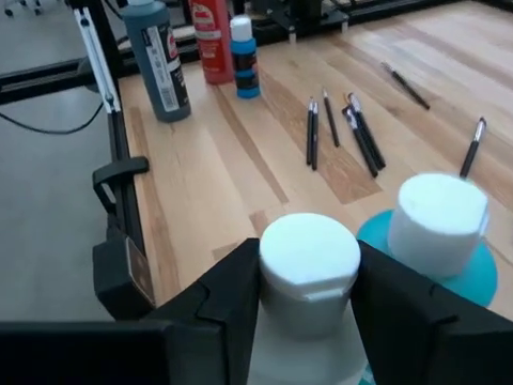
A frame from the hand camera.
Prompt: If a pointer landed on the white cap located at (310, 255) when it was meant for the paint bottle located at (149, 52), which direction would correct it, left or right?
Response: Left

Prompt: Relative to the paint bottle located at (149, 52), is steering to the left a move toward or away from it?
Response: Toward

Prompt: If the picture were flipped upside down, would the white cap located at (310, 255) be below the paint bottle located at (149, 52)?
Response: No

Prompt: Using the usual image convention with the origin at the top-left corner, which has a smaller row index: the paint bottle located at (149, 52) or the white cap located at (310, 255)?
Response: The paint bottle

